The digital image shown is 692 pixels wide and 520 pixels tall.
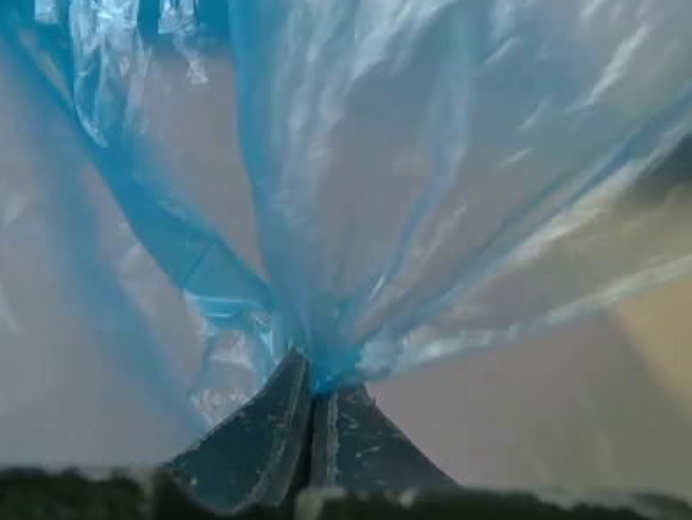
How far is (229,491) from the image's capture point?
0.073 metres

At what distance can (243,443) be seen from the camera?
0.090m

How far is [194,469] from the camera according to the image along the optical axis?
3.16 inches

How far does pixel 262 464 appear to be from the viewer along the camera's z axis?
83 mm

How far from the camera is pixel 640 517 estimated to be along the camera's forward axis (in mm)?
33

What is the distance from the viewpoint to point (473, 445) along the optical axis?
2.264ft

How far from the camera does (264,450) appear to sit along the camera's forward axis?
0.288 feet

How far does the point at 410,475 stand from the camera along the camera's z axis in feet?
0.262

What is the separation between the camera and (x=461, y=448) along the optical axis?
0.687 m
